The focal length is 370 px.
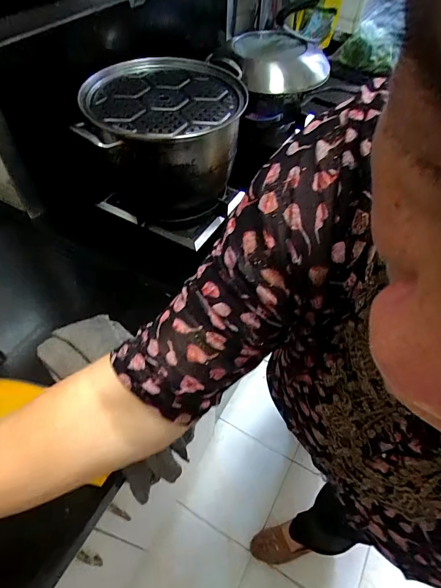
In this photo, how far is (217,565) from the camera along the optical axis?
1025mm

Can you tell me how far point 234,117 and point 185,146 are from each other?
10.7cm

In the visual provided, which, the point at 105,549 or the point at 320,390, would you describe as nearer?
the point at 320,390

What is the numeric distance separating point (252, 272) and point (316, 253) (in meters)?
0.042

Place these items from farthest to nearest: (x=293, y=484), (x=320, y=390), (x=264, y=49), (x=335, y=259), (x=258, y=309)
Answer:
(x=293, y=484)
(x=264, y=49)
(x=320, y=390)
(x=258, y=309)
(x=335, y=259)

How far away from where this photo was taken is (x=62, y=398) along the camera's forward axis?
0.915ft

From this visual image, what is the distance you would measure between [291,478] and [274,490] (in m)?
0.296

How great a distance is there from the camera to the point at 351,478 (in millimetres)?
339

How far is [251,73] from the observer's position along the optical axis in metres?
0.850

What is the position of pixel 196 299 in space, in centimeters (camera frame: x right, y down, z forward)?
(-1.7, 0.4, 25.3)

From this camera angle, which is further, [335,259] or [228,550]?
[228,550]

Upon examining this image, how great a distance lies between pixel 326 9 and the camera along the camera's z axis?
1.249 m

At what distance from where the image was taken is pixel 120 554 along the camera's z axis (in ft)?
3.222

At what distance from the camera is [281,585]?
101.1 cm

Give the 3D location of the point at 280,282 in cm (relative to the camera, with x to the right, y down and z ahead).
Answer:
(3.8, -0.8, 23.3)

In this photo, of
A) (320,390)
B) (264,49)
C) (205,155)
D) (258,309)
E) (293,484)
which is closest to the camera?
(258,309)

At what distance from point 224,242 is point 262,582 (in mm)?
1130

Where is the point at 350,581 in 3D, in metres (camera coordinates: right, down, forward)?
(0.366, 0.809, 1.030)

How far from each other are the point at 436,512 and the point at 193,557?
3.191 ft

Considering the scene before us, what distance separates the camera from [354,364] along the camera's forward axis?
26.7 centimetres

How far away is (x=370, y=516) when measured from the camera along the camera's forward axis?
0.332 meters

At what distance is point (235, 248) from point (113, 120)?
48.6 centimetres

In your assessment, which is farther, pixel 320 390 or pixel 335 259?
pixel 320 390
